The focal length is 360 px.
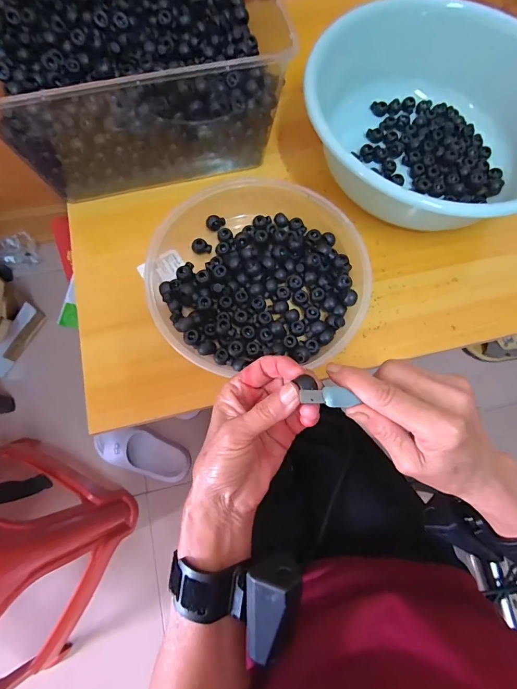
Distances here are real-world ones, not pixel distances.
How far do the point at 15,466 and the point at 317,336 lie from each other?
0.729 meters

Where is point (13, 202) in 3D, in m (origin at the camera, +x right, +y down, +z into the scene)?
(-0.587, -0.340, 0.862)

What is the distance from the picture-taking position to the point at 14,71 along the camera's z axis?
36.2 centimetres

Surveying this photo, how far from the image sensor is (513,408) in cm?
94.7

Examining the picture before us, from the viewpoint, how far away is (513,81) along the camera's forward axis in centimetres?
42.0

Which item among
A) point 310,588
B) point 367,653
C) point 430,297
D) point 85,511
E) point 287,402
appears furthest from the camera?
point 85,511

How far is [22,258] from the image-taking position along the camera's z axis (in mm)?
955

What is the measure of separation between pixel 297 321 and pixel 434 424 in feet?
0.635

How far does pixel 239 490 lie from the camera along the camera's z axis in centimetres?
25.2

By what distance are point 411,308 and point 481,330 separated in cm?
8.2

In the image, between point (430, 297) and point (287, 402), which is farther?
point (430, 297)

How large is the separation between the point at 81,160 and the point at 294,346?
0.293m

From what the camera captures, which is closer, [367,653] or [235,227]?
[367,653]

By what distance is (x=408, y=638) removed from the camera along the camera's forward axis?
256 millimetres

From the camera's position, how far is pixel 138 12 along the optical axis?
0.401m

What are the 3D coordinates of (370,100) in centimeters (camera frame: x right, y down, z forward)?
(14.9, -32.4, 47.9)

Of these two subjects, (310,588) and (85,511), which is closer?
(310,588)

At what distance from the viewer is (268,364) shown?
26.8cm

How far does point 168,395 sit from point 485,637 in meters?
0.327

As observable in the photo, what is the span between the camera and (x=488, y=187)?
434mm

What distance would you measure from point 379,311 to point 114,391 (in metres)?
0.298

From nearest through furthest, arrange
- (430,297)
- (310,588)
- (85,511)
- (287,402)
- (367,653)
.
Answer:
(287,402)
(367,653)
(310,588)
(430,297)
(85,511)

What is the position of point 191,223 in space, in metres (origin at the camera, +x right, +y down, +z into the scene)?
(-0.081, -0.145, 0.431)
